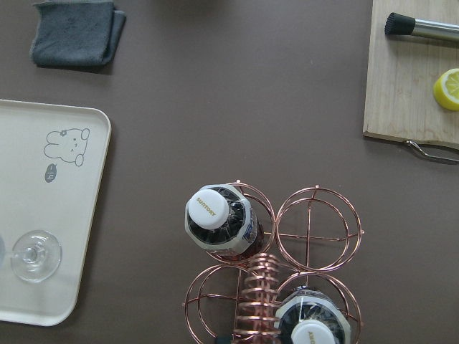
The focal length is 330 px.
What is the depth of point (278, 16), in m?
0.550
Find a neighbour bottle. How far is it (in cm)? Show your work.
Pixel: (233, 233)
Endpoints: (202, 247), (248, 201)
Size in pixels = sqrt((248 - 202)**2 + (247 - 201)**2) = 65 px
Real size ~ 5.8 cm
Depth = focal length * real size / size in pixels = 330 * 5.8 / 65 = 29.4 cm
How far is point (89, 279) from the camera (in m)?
0.452
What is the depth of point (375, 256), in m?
0.455
